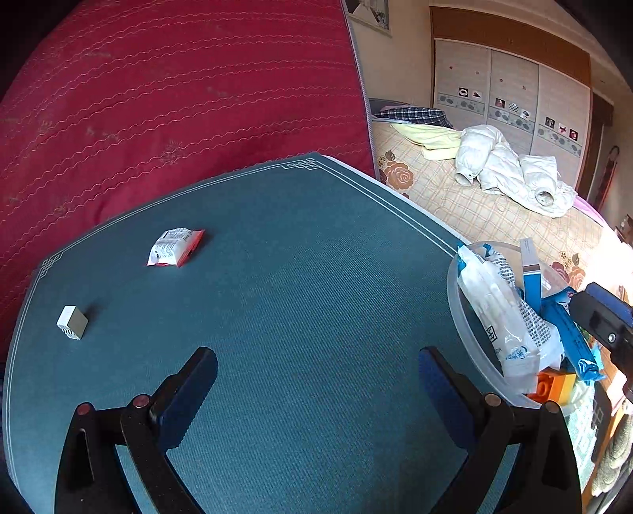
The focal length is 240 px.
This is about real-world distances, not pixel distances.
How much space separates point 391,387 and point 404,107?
1.355 metres

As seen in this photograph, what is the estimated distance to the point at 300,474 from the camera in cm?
12.8

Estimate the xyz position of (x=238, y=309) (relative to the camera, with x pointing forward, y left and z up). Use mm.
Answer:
(231, 79, -31)

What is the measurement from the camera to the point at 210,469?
0.125 m

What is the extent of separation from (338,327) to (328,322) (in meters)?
0.011

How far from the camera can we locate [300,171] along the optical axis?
47.9 cm

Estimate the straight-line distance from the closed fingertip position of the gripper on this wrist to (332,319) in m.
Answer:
0.095

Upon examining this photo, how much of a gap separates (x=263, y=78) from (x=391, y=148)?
0.644m

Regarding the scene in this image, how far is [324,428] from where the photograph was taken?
0.154m

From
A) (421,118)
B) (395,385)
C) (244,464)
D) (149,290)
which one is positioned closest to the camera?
(244,464)

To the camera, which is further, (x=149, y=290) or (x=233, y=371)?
(x=149, y=290)

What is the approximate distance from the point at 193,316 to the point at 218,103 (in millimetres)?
536

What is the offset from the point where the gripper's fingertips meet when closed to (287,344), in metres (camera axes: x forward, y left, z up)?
(0.075, 0.026, -0.022)

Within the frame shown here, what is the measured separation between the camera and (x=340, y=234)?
0.318m

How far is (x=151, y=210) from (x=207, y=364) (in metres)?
0.449

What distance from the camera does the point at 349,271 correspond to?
0.884 feet

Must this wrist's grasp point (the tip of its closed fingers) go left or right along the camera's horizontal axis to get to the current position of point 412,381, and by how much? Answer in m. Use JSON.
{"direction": "right", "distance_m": 0.077}

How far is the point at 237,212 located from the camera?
361mm

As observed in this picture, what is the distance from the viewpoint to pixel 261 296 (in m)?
0.243

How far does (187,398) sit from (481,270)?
0.210 metres

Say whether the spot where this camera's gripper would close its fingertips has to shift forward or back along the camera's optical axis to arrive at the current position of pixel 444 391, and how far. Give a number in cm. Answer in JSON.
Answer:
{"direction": "back", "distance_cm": 5.1}

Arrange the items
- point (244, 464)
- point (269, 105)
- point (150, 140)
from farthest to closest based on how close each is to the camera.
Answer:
point (269, 105) > point (150, 140) > point (244, 464)

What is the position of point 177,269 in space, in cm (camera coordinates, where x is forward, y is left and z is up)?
(27.2, 17.7, 1.2)

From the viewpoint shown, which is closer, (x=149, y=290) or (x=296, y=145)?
(x=149, y=290)

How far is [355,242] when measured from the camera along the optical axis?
30.6cm

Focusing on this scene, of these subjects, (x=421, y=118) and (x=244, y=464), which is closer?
(x=244, y=464)

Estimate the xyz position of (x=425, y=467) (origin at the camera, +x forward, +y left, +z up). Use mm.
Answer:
(125, -77, -136)
